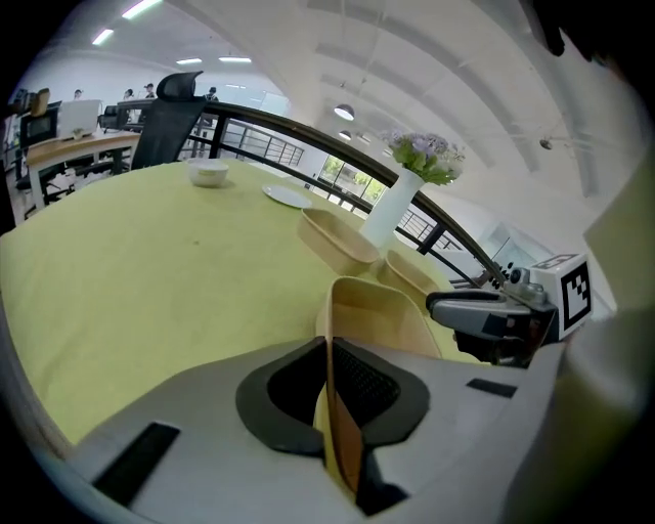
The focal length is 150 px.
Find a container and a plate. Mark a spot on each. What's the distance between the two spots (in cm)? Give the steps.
Container: pixel (381, 312), depth ≈ 16.9 cm
Plate: pixel (288, 195), depth ≈ 43.0 cm
Offset in the image plane ≈ 31.1 cm
Depth offset = 43.0 − 16.9 = 26.1 cm
Straight-line distance = √(offset in the image plane² + depth offset²) = √(31.1² + 26.1²) = 40.6 cm
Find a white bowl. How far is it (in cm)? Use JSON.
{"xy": [207, 173], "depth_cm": 24.1}
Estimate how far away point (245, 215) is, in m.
0.26
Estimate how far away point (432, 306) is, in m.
0.15
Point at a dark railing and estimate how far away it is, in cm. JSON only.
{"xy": [277, 128], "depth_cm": 59.0}
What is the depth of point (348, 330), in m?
0.15
